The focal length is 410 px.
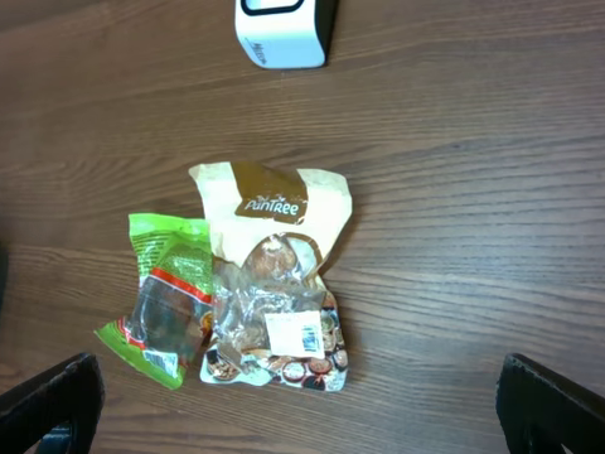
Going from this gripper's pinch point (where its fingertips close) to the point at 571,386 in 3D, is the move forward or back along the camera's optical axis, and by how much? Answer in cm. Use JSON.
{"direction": "back", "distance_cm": 2.0}

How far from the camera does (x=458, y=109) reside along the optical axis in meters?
0.371

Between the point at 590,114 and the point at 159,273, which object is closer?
the point at 590,114

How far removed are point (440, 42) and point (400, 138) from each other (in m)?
0.101

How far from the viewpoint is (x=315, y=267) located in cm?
37.1

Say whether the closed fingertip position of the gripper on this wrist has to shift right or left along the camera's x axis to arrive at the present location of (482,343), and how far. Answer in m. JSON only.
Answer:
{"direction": "right", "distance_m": 0.145}

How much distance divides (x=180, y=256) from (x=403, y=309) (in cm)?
23.7

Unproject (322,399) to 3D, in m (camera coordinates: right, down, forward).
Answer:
(0.017, 0.156, 0.370)

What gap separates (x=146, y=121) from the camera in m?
0.525

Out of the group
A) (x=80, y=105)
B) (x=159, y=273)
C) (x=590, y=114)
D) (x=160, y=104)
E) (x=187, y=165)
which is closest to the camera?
(x=590, y=114)

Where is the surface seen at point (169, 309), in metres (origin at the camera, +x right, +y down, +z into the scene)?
(-0.138, 0.085, 0.421)

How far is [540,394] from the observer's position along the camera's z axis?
7.9 cm

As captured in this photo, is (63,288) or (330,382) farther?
(63,288)

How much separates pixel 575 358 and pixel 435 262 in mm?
121

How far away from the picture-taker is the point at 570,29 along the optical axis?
347 mm

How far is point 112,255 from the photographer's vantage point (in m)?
0.503

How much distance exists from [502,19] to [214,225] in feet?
1.071

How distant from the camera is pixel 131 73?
1.819 feet

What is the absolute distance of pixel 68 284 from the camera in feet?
1.721

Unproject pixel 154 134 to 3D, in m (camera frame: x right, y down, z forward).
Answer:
(-0.189, -0.118, 0.516)

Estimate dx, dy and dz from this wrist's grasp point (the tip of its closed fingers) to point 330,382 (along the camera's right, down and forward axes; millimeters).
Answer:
(24, 90, 232)

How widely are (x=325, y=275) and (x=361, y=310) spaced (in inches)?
1.84

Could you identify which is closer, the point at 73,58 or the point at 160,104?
the point at 160,104

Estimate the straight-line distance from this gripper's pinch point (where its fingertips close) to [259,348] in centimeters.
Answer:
28.2

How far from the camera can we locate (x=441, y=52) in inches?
15.24

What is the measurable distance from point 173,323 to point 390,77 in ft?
1.079

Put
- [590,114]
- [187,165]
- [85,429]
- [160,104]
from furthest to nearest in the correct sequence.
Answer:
[160,104] → [187,165] → [590,114] → [85,429]
